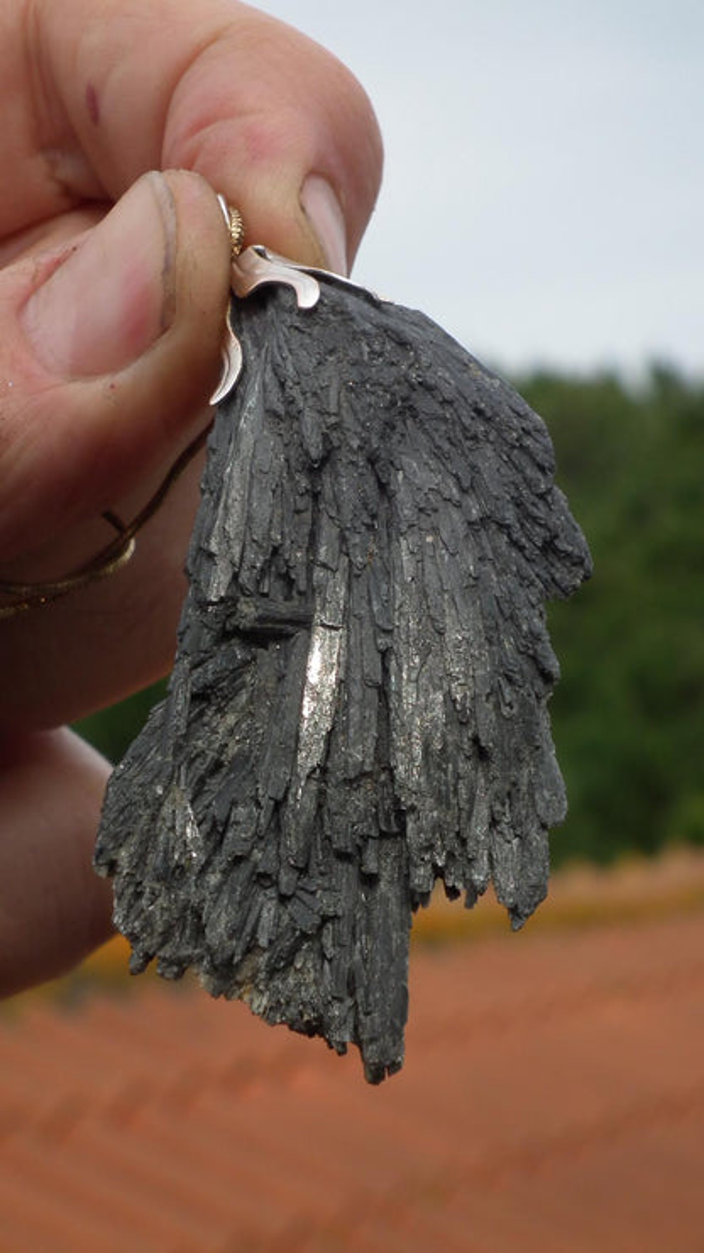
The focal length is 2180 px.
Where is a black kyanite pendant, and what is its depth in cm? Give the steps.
Position in the image: (346, 669)
Opposite edges: (298, 1028), (400, 310)
Apparent size = sqrt((400 - 298)**2 + (1028 - 310)**2) = 725 px
Actual size ~ 4.8 cm
Depth = focal length * actual size / apparent size = 2180 * 4.8 / 725 = 14.4 cm
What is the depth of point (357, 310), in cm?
15.3
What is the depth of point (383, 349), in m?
0.151
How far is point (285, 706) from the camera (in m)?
0.144
